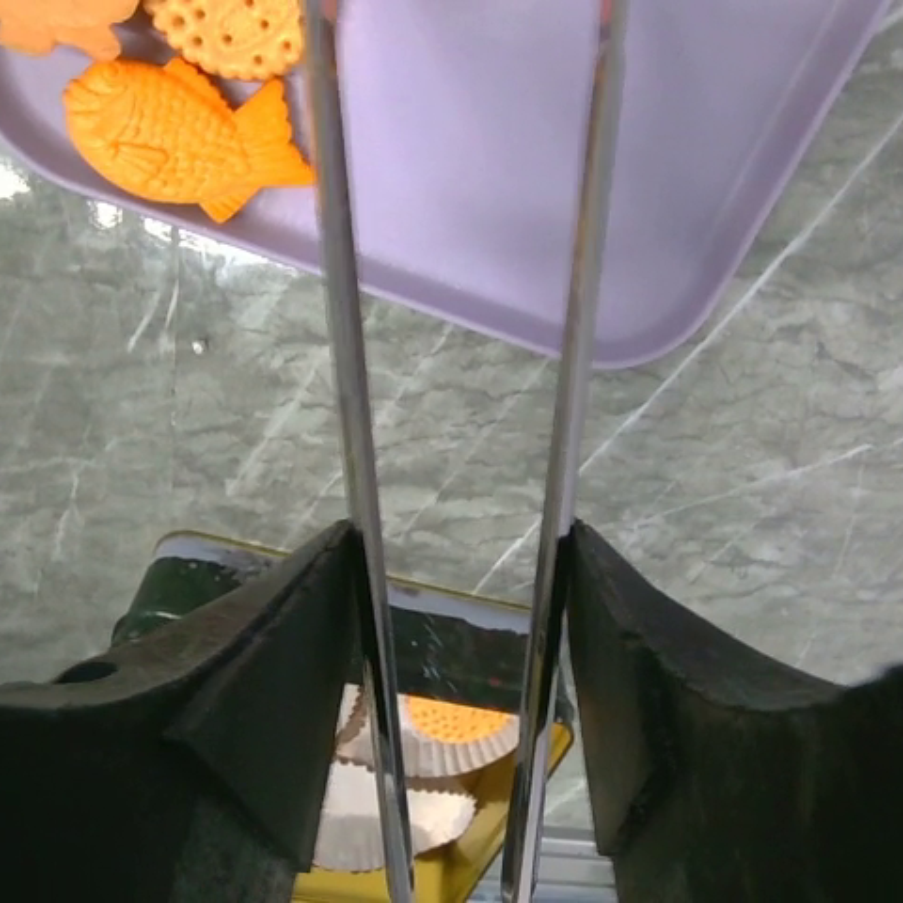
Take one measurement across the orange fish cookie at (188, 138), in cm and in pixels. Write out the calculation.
True size ≈ 3.4 cm
Edge pixels: (174, 204), (202, 73)
Size in pixels = √((202 − 174)² + (204 − 73)²) = 134 px
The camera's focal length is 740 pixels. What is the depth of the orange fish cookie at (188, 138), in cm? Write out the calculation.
Depth = focal length × true size ÷ size in pixels = 740 × 3.4 ÷ 134 = 18.8 cm
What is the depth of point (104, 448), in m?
0.26
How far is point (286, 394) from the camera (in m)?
0.26
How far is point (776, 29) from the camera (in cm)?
20.1
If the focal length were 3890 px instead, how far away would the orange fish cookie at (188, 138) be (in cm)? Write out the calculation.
Depth = focal length × true size ÷ size in pixels = 3890 × 3.4 ÷ 134 = 98.7 cm
